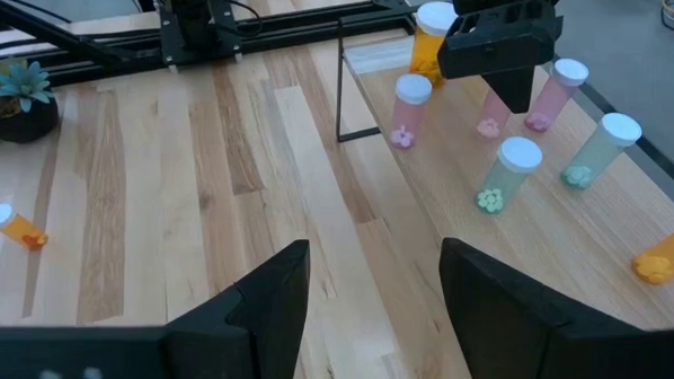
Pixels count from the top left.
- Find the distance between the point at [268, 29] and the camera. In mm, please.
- Looks like 658 millimeters.
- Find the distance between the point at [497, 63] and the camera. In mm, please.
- Looks like 191 millimeters.
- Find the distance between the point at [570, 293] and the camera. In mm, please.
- Looks like 245 millimeters.
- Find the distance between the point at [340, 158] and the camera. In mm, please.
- Looks like 502 millimeters.
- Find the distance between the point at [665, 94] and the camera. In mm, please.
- Looks like 1866 millimeters.
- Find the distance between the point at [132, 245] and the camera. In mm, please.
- Looks like 423 millimeters.
